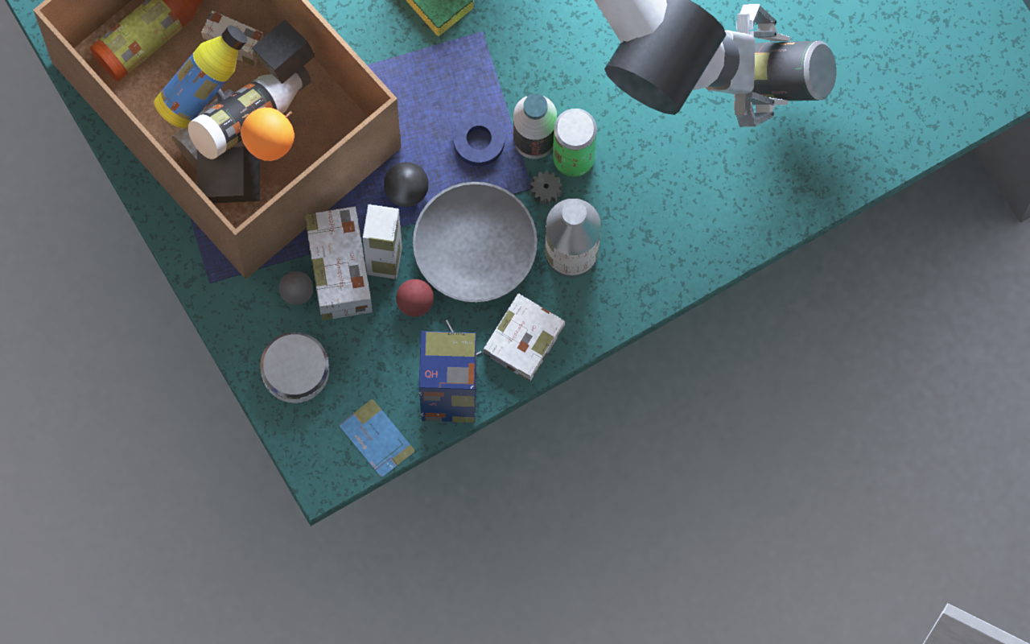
> Depth reading at the box at 338,263?
5.28 m
> Depth estimate for the ball at 405,184, please.
5.32 m
> Depth estimate for the bottle at 236,107, please.
5.23 m
> The point at 490,429 is how far from the camera?
5.98 m
